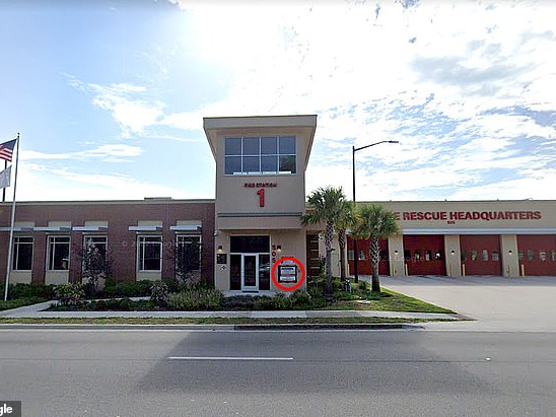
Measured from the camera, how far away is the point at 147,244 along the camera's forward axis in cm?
2228

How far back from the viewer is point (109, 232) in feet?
73.3

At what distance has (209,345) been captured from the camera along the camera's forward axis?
9277 mm

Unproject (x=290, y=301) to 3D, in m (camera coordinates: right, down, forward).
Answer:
(0.52, 3.82, 15.83)

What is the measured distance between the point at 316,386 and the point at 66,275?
2050 centimetres

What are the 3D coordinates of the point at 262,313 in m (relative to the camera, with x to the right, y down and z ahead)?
(-0.59, 3.91, 14.44)

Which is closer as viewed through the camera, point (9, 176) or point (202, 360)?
point (202, 360)

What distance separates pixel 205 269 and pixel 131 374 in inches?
589

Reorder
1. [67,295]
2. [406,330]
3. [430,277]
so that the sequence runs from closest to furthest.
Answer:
[406,330], [67,295], [430,277]

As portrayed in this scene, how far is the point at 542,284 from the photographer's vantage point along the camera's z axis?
27.7 m

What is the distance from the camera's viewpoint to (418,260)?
3469 cm

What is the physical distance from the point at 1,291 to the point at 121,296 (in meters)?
6.09

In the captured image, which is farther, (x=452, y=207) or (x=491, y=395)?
(x=452, y=207)

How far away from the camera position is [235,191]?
65.2 ft

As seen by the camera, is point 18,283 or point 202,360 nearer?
point 202,360

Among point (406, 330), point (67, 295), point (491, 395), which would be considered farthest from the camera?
point (67, 295)

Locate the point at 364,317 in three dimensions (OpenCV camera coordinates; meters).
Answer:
(2.94, 3.68, 13.11)

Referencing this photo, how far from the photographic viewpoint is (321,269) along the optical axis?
26.1m

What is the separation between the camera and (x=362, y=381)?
21.1 feet

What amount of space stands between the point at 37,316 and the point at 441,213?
31.5 metres

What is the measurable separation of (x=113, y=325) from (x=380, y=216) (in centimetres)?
1470

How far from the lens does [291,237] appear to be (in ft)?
66.1

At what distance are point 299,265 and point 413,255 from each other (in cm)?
1858
